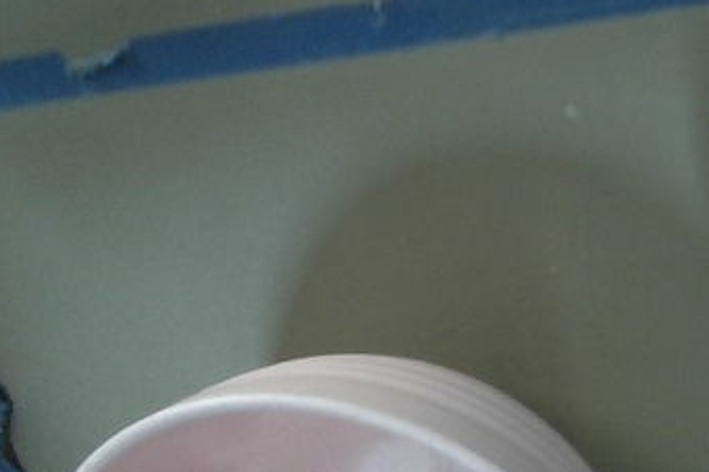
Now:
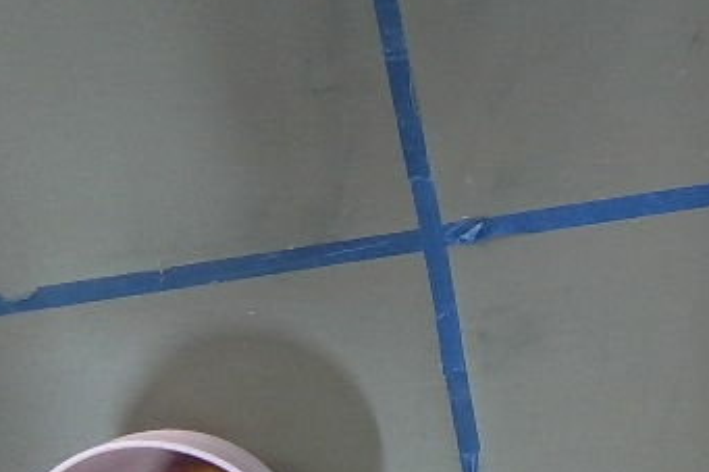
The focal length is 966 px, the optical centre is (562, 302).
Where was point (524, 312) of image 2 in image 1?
out of view
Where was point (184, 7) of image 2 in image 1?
out of view
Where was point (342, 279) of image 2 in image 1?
out of view
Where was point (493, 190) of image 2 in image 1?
out of view
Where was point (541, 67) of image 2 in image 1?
out of view
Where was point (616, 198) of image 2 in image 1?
out of view
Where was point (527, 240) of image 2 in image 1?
out of view
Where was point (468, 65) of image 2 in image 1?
out of view
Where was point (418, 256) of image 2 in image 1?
out of view
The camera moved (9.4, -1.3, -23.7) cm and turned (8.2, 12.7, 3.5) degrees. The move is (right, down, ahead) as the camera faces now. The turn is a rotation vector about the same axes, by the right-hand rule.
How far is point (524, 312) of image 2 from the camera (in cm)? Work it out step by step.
Same point in image 1: out of view, so can't triangulate
Depth by eye ≈ 41.7 cm
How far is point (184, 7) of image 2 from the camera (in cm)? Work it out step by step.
Same point in image 1: out of view, so can't triangulate
Depth by eye ≈ 38.2 cm
